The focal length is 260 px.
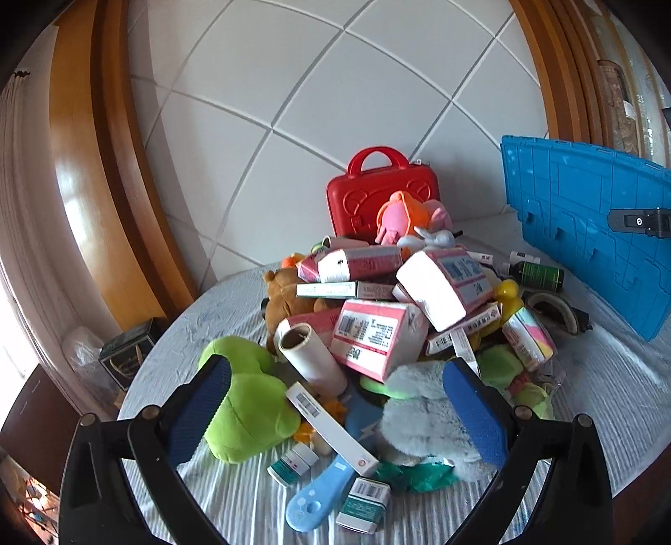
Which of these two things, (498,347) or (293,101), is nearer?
(498,347)

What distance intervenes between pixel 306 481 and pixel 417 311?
0.247 meters

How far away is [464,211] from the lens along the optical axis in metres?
0.823

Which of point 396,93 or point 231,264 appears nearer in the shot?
point 396,93

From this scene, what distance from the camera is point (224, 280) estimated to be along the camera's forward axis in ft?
2.797

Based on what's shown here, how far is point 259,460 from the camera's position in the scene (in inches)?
11.01

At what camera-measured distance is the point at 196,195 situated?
2.441ft

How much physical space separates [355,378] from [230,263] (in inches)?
27.66

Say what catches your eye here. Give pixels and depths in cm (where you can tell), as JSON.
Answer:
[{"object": "white-clothed table", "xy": [235, 503]}, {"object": "long white box", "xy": [331, 428], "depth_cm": 23.6}, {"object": "grey-white plush", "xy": [424, 415], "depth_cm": 19.3}, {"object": "red toy case", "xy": [378, 193], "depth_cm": 60.6}, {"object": "green plush", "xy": [248, 403], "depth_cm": 26.0}, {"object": "paper roll", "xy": [310, 356], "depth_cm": 28.1}]

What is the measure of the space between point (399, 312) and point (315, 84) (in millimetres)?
729

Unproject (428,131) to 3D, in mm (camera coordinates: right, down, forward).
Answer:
(304, -492, 690)

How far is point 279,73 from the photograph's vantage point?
22.76 inches

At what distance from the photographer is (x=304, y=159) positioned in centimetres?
72.4

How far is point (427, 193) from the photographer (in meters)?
0.599

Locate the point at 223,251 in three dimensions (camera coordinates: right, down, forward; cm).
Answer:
(-39.4, -11.3, 84.8)

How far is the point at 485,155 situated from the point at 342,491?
100.5 centimetres

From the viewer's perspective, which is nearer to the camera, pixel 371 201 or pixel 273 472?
pixel 273 472

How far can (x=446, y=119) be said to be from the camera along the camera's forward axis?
0.667 metres
